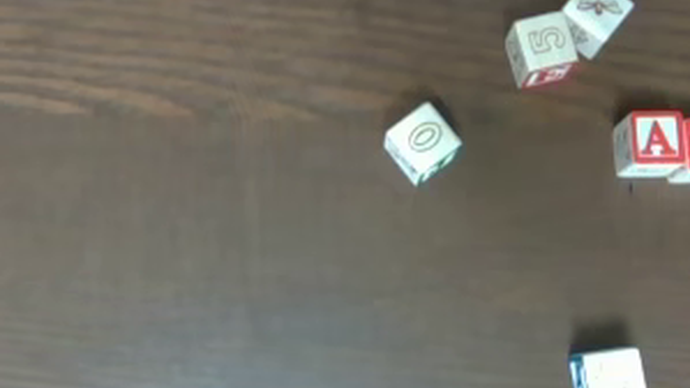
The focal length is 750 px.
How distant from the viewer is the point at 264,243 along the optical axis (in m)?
0.428

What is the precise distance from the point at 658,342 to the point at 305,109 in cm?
24.2

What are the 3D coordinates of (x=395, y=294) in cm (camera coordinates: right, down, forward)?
(2.9, 5.7, 42.0)

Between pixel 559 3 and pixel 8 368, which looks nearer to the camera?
pixel 8 368

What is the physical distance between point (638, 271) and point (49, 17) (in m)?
0.375

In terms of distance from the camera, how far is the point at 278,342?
0.416 metres

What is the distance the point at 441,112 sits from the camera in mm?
442

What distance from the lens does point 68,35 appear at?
0.457 metres

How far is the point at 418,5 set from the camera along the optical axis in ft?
1.498

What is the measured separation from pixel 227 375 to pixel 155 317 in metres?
0.052

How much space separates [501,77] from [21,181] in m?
0.285

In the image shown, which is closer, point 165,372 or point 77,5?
point 165,372

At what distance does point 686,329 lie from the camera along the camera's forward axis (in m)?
0.413

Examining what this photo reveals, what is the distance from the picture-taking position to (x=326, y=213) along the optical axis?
43.1 centimetres

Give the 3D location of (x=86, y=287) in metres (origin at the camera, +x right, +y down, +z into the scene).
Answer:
(-0.145, 0.053, 0.424)

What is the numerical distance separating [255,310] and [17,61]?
0.204m

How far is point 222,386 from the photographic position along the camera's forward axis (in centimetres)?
41.1

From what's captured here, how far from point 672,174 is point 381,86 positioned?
174 millimetres

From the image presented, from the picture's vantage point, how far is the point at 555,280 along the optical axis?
0.420 m

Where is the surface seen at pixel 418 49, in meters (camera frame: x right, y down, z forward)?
(0.044, -0.085, 0.451)

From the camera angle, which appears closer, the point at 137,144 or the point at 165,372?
the point at 165,372
